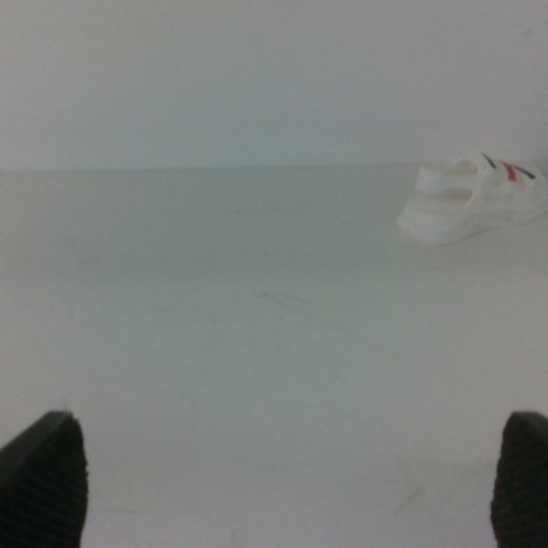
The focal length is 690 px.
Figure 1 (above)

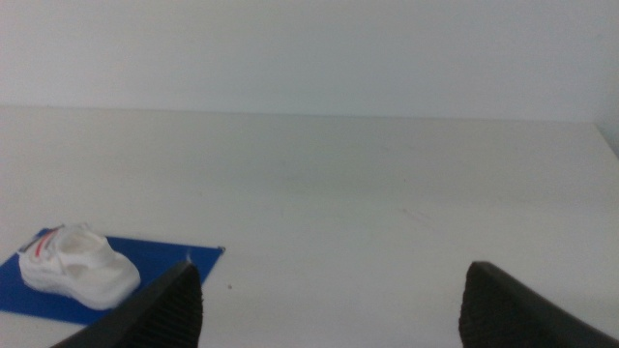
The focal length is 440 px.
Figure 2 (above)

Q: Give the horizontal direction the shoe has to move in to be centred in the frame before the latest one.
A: Left.
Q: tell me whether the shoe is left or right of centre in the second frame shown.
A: Left.
